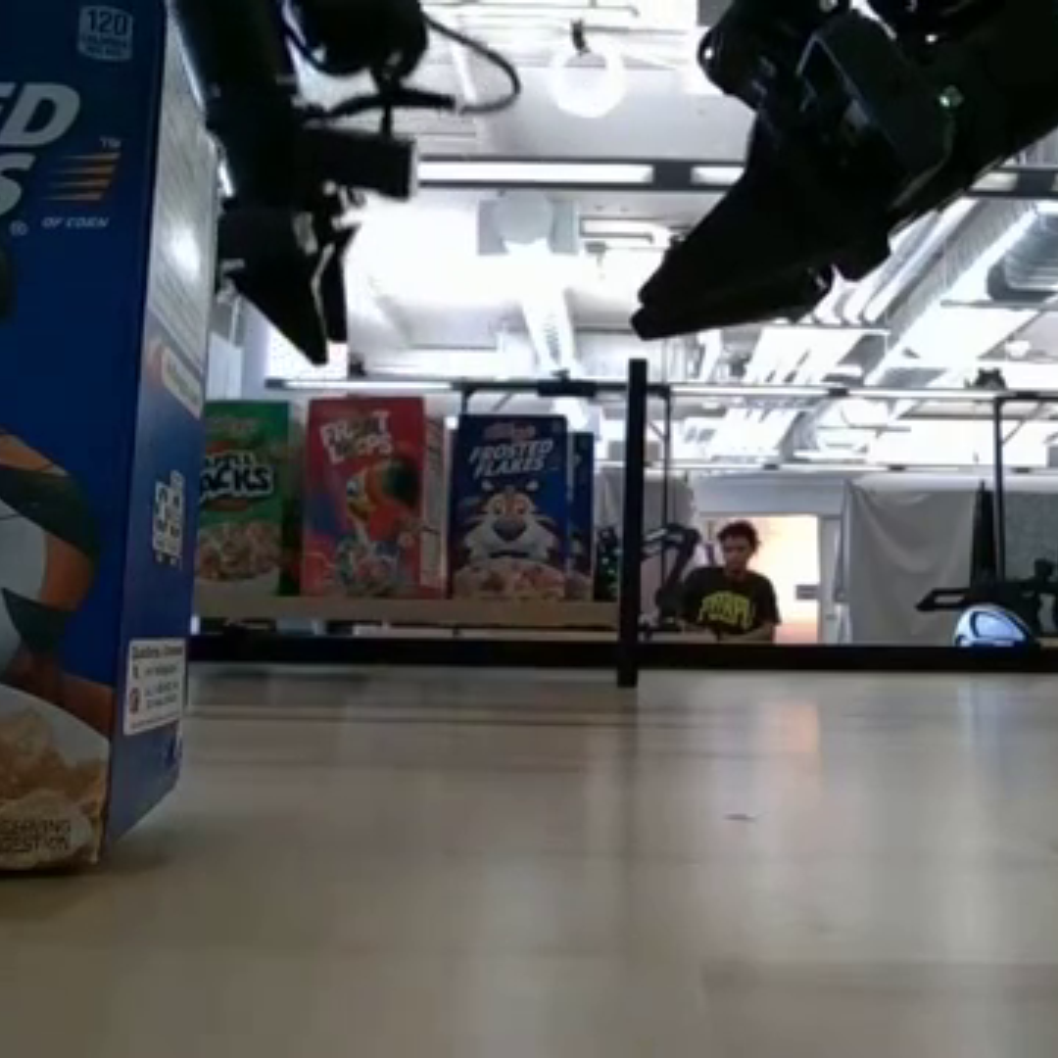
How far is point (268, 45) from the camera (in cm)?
51.3
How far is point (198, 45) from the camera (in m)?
0.51
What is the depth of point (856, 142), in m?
0.32
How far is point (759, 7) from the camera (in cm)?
36.0
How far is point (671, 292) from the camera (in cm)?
35.4
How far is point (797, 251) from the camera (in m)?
0.34
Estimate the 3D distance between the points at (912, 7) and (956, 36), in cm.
3.8
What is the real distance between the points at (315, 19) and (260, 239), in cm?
14.5
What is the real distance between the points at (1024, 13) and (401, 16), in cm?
35.0
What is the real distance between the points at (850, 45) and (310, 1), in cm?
37.0
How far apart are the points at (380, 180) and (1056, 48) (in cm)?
34.9
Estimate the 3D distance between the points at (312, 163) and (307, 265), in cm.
5.9
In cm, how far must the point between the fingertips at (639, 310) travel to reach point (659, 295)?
2.6
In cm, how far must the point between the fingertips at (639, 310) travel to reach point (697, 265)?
3.7
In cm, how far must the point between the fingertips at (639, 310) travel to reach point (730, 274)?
4.5
